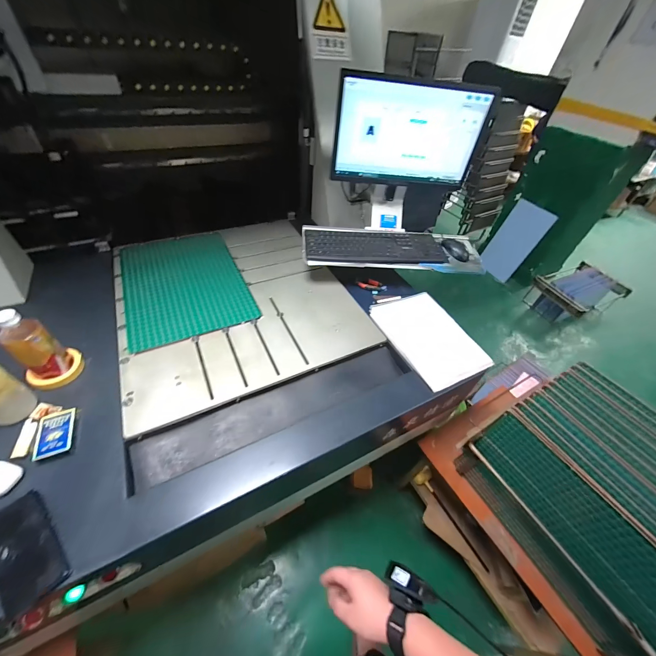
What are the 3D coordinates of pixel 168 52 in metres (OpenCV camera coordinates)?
(-0.562, -0.971, 1.020)

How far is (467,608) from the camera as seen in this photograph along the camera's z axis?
1.084 m

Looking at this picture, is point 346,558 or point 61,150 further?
point 346,558

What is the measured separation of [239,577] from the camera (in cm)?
109.4

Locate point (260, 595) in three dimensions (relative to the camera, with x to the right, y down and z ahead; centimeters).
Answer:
(-24.8, 99.1, 107.0)

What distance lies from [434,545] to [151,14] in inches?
109.19

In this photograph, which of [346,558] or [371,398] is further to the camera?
[346,558]

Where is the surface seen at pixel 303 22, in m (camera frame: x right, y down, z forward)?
(-0.074, -0.925, 0.876)

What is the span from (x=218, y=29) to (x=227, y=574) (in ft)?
7.832

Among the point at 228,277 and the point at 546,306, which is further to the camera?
the point at 546,306

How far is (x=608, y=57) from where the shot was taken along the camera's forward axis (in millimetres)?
1741

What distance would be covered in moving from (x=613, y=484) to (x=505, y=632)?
850 mm

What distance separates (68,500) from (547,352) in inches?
100.23

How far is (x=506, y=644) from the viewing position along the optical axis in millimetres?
1009

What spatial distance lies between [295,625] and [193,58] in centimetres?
207.4

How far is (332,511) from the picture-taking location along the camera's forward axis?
1.237 metres

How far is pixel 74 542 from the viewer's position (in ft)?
1.550

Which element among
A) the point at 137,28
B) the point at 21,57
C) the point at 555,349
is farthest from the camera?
the point at 555,349

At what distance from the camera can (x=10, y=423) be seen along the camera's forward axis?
1.984ft

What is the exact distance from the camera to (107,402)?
0.630 metres

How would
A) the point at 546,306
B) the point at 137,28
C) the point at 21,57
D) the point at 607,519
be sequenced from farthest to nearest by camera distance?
1. the point at 546,306
2. the point at 137,28
3. the point at 21,57
4. the point at 607,519

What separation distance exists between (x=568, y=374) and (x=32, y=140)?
1.727 metres

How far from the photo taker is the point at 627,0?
62.87 inches
